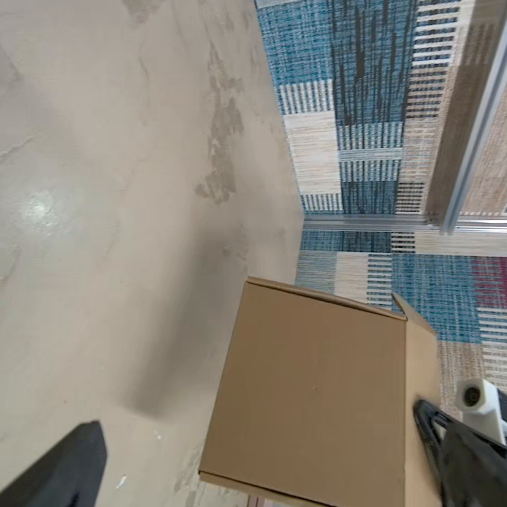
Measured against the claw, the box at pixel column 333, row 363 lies right.
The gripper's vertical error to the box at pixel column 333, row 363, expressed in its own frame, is 12.3 cm down.
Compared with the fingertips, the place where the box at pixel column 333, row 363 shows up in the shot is higher.
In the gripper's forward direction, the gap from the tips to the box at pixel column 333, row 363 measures 15.3 cm.
